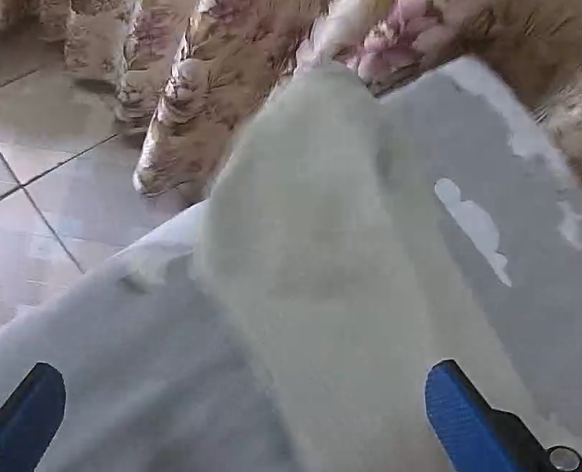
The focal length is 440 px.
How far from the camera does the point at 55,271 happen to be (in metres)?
0.79

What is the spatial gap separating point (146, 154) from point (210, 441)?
737 mm

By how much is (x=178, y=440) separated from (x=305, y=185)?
13.1 cm

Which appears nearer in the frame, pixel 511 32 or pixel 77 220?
pixel 511 32

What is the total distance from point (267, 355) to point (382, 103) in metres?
0.19

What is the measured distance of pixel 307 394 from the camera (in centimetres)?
17.4

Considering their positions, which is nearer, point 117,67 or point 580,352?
point 580,352

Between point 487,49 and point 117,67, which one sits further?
point 117,67

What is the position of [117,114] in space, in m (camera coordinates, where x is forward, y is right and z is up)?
(0.915, -0.382, 0.275)

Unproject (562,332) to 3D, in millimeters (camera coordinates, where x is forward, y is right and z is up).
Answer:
(271, 197, -67)

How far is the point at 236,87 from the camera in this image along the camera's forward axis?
709mm

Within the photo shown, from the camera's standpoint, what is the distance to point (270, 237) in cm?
19.8

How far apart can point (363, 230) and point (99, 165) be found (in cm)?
86.2

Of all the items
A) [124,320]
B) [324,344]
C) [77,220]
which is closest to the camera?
[124,320]

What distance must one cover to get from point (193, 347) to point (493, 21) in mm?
459

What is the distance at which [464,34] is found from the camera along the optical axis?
408mm

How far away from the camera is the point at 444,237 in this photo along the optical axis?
250mm

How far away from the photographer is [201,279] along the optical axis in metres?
0.18

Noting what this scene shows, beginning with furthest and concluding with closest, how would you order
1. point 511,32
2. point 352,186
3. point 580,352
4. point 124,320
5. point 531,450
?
point 511,32 → point 580,352 → point 352,186 → point 124,320 → point 531,450

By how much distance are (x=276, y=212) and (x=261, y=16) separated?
47.7 cm

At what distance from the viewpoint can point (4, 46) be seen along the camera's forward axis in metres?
0.95

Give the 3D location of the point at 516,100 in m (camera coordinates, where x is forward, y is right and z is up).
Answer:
(0.399, 0.234, 0.138)

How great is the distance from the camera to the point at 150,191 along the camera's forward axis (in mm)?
906
